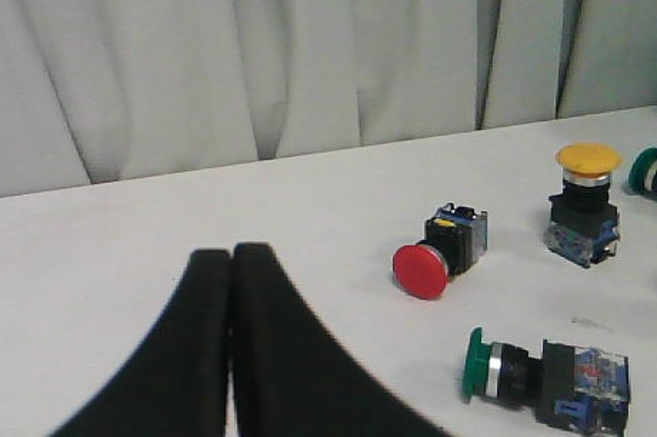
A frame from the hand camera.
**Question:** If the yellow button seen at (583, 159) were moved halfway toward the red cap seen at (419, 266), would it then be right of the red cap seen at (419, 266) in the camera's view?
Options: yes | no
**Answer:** yes

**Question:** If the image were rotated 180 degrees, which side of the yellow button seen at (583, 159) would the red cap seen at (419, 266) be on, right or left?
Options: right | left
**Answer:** right

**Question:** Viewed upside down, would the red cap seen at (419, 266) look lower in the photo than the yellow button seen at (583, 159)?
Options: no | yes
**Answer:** no

